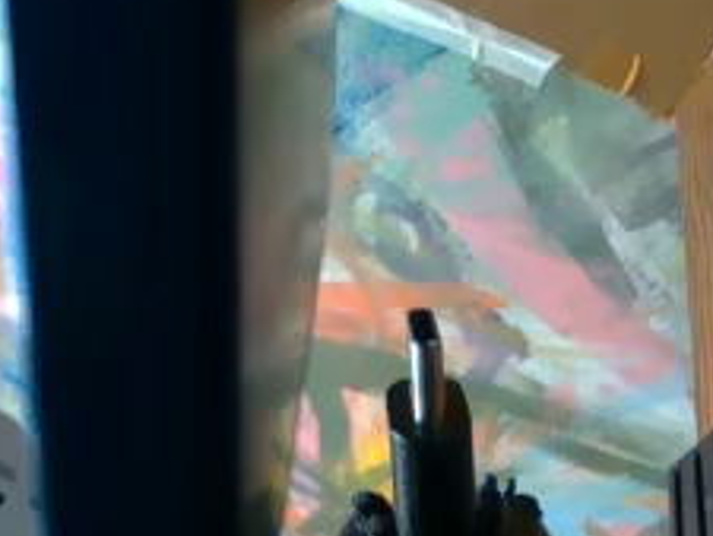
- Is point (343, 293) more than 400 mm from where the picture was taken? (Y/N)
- Y
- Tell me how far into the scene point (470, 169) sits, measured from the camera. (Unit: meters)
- 0.939 m
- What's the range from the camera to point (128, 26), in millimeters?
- 37 mm
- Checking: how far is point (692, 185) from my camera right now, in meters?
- 0.729 m
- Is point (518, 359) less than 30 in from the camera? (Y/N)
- N
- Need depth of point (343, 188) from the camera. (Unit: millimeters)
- 986 mm
